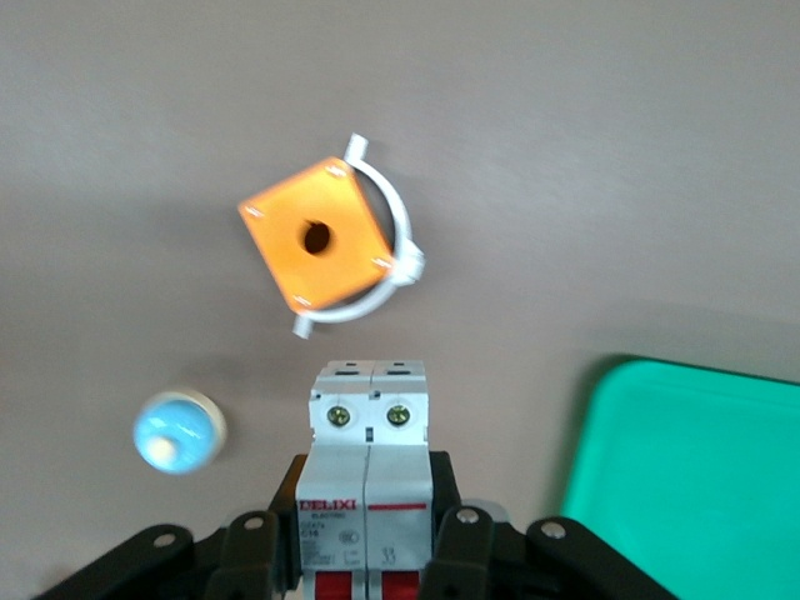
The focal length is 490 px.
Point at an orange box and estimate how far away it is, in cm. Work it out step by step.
Pixel: (321, 243)
Edges: (289, 177), (348, 295)
Size in pixels = sqrt((348 - 289)**2 + (295 - 177)**2) = 132 px
Physical size ~ 8.3 cm
Depth = focal length * physical size / size in pixels = 490 * 8.3 / 132 = 30.8 cm
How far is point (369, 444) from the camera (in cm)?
15.1
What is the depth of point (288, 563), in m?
0.123
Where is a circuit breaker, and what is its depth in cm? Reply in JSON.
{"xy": [369, 464], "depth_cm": 14.0}
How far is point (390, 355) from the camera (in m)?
0.387
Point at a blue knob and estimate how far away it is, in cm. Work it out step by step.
Pixel: (178, 433)
Edges: (144, 408), (215, 456)
Size in pixels = sqrt((215 - 144)**2 + (456 - 408)**2) = 86 px
Physical size ~ 6.7 cm
Depth = focal length * physical size / size in pixels = 490 * 6.7 / 86 = 38.2 cm
